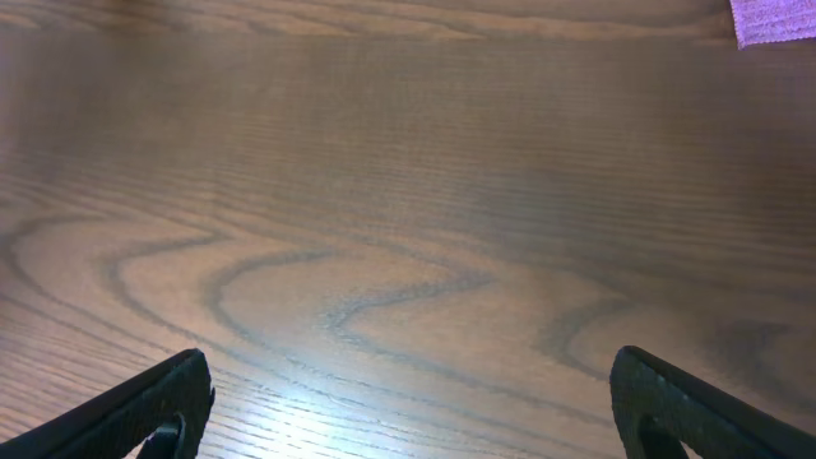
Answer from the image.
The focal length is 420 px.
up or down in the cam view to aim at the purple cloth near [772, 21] up
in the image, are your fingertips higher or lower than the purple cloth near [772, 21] lower
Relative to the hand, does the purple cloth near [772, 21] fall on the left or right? right
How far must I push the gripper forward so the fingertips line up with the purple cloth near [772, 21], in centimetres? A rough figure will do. 22 cm
